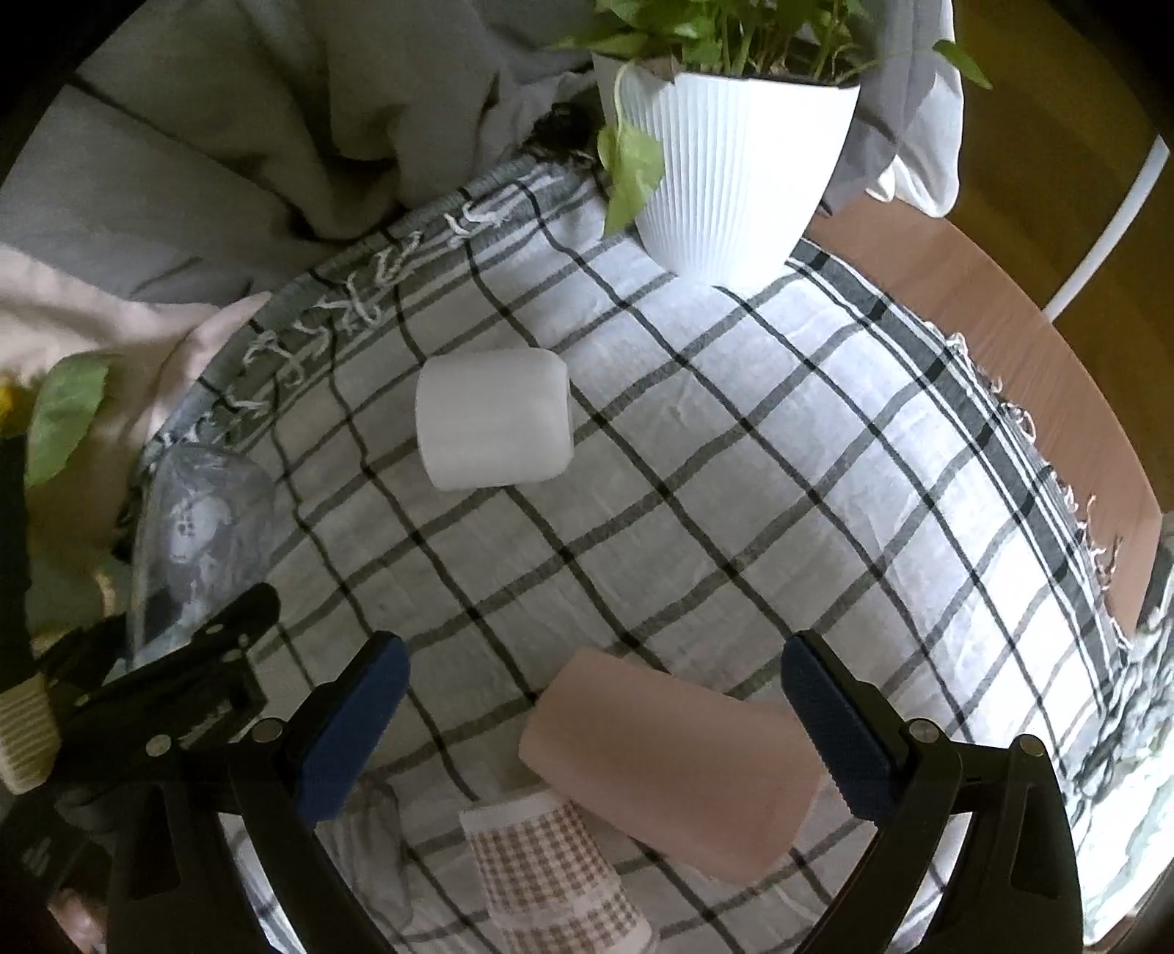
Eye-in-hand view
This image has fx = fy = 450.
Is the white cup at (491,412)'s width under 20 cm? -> Yep
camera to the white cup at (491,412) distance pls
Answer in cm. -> Depth: 18.6 cm.
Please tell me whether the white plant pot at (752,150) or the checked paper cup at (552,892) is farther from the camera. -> The white plant pot is the more distant one.
